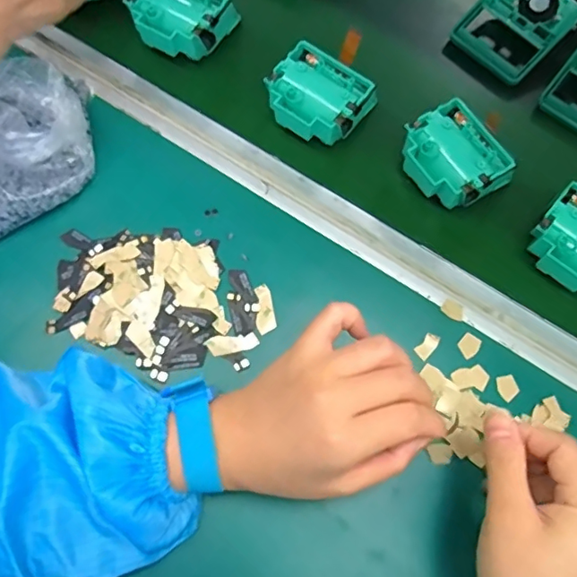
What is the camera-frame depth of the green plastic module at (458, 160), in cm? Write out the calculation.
Opposite edges: (419, 116), (487, 195)
Physical span across the line of sight ≈ 8.4 cm
Span in the image = sqrt((487 - 419)^2 + (195 - 116)^2) = 104 px
Focal length ≈ 540 px
Distance from the camera = focal length * physical span / span in the image = 540 * 8.4 / 104 = 43.6 cm
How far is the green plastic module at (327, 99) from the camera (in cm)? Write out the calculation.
Opposite edges: (273, 68), (360, 122)
Physical span across the line of sight ≈ 8.6 cm
Span in the image = sqrt((360 - 273)^2 + (122 - 68)^2) = 102 px
Distance from the camera = focal length * physical span / span in the image = 540 * 8.6 / 102 = 45.5 cm
